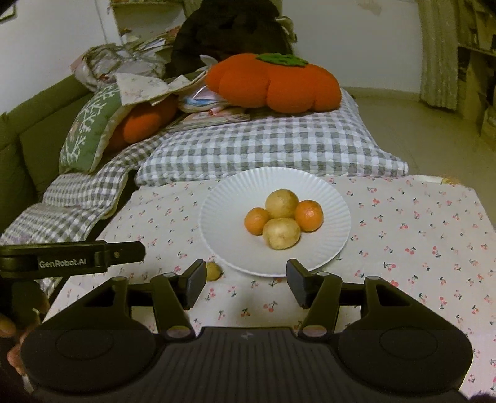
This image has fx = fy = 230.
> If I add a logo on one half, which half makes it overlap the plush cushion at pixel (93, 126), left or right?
left
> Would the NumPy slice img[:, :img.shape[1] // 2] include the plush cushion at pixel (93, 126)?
yes
